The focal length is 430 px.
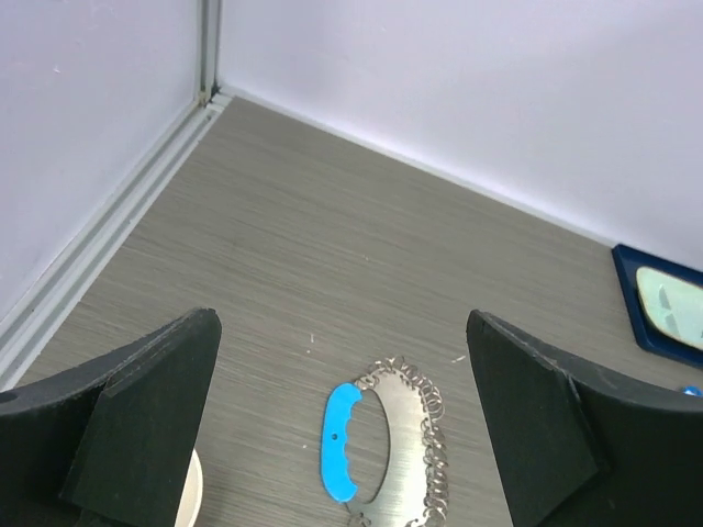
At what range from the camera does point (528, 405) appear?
101 millimetres

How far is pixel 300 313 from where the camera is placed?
1.660 feet

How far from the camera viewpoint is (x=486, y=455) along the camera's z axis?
1.555 feet

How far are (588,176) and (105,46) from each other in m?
0.696

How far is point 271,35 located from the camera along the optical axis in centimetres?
64.1

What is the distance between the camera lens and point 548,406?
91 mm

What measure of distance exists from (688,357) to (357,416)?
1.756ft

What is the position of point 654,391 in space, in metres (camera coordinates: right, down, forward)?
(0.057, 0.024, 0.080)

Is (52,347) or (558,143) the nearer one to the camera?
(52,347)

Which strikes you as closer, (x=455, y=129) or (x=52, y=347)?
(x=52, y=347)

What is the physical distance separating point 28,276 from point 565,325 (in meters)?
0.677

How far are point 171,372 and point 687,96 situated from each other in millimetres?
729

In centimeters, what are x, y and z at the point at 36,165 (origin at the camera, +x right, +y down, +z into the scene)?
(-30.7, -9.8, 41.4)

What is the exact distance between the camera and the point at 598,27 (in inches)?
21.24

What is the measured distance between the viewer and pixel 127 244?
49.1 cm

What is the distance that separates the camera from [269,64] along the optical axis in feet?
2.218

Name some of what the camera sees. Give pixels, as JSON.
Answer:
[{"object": "keyring", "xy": [412, 438]}]

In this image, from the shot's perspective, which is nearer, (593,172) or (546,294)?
(546,294)
